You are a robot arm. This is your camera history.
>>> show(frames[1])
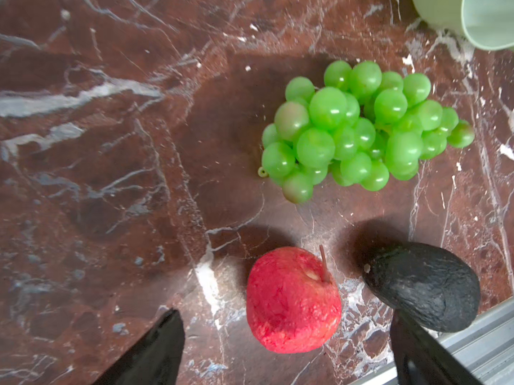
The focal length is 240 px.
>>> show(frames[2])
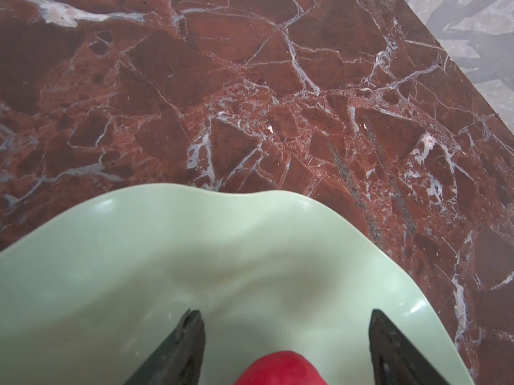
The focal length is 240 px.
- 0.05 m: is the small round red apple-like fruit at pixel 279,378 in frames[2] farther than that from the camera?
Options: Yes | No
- Yes
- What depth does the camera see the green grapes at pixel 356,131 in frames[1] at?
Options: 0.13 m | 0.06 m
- 0.13 m
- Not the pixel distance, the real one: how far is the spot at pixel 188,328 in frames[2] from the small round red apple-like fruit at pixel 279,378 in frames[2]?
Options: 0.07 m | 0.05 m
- 0.05 m
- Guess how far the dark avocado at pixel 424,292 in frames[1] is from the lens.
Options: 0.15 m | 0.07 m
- 0.15 m
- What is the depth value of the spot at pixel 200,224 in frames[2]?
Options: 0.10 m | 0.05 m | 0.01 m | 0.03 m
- 0.10 m
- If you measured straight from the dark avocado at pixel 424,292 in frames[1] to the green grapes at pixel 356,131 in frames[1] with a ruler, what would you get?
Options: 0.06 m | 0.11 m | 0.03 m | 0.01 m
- 0.11 m
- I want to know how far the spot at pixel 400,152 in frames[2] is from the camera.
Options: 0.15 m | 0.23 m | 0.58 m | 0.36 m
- 0.23 m
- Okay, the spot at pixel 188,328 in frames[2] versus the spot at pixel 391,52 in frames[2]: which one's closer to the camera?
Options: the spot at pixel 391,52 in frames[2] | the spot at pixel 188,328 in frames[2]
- the spot at pixel 188,328 in frames[2]
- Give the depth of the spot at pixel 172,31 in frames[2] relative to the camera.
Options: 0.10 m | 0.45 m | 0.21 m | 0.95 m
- 0.21 m
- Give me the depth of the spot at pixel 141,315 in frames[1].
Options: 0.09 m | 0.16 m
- 0.16 m
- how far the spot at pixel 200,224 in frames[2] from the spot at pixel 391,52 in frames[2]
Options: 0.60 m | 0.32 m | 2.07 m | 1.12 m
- 0.32 m
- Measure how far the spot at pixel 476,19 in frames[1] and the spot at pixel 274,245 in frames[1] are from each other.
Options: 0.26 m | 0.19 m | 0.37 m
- 0.26 m
